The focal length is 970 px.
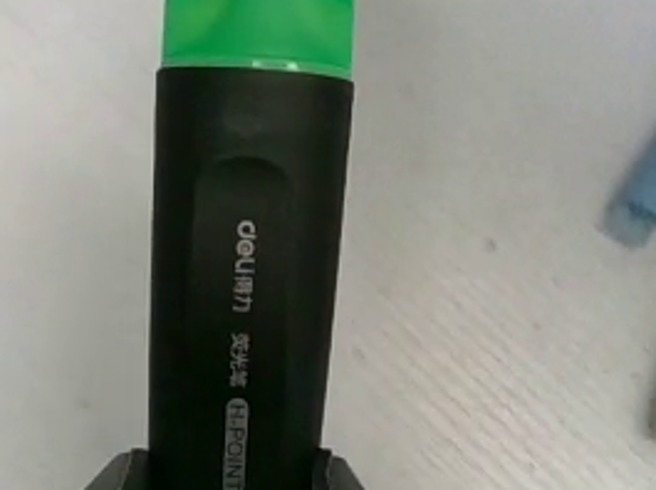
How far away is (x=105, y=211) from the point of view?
8.99 inches

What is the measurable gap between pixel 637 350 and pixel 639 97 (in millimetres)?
58

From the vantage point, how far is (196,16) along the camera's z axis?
0.435ft

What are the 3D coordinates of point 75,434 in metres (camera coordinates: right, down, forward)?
(-0.058, 0.043, 0.217)

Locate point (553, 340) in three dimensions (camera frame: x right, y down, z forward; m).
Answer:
(0.050, 0.022, 0.218)

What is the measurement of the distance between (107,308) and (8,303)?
24 millimetres

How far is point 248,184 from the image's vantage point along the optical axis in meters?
0.132

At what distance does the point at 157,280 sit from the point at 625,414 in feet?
0.403

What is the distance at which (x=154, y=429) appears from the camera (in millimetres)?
137

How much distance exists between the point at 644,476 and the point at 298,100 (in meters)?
0.128

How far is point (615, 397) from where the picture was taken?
0.705ft

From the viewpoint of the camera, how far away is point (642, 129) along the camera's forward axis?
8.97 inches

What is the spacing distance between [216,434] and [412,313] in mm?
95

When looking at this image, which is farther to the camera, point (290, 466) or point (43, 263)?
point (43, 263)

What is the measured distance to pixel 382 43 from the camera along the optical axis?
0.770 ft

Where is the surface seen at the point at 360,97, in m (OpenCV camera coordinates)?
(0.007, -0.033, 0.232)

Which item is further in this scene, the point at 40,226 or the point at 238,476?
the point at 40,226

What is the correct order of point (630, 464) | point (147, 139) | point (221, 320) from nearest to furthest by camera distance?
point (221, 320) → point (630, 464) → point (147, 139)

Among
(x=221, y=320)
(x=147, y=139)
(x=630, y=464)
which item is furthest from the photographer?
(x=147, y=139)

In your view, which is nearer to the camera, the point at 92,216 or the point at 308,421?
the point at 308,421

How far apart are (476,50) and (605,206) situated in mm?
47

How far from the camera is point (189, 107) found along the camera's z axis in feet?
0.433

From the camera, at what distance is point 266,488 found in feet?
0.440
